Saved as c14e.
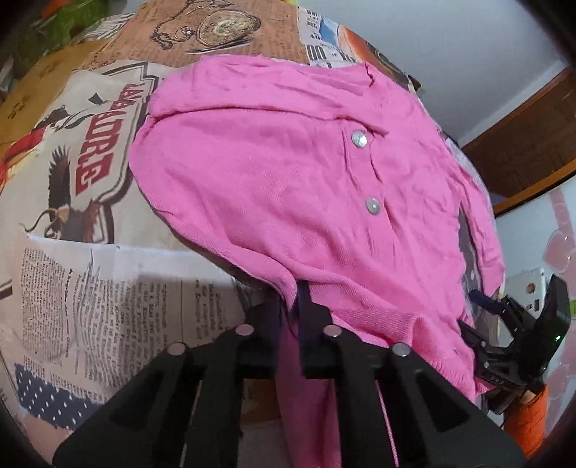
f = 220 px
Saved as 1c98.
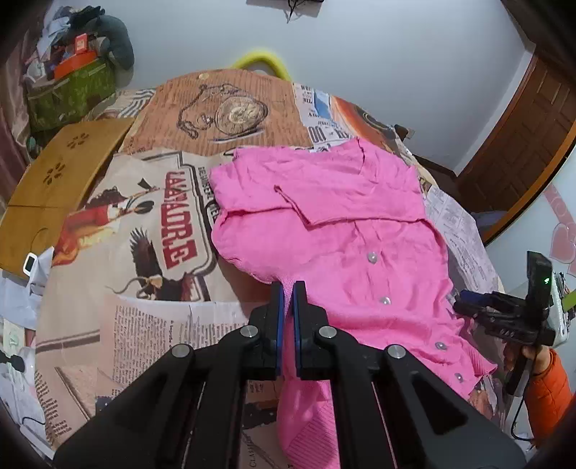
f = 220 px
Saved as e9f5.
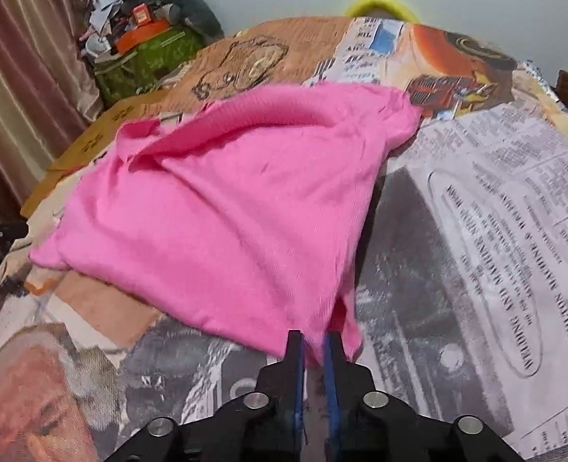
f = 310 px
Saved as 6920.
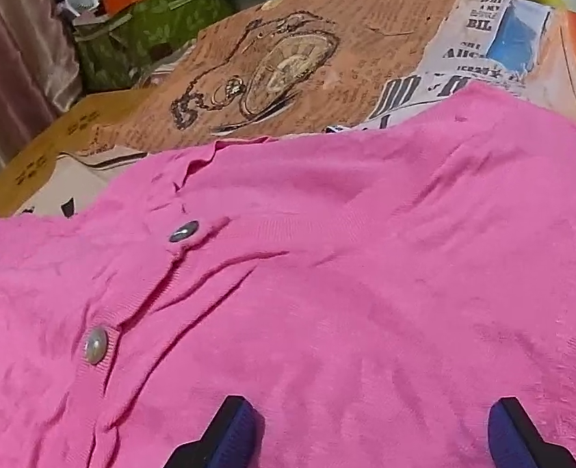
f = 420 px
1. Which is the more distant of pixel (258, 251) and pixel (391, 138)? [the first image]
pixel (391, 138)
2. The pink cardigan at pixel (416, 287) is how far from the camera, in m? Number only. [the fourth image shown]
0.134
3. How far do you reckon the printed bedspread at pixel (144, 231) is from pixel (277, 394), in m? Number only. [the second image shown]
0.216
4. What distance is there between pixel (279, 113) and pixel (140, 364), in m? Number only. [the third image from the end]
0.534
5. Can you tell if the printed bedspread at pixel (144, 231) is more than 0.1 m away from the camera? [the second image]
Yes
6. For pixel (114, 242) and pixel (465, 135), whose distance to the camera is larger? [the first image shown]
pixel (465, 135)
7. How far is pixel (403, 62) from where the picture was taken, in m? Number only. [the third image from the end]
1.000
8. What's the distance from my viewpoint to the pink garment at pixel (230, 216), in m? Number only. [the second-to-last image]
0.184
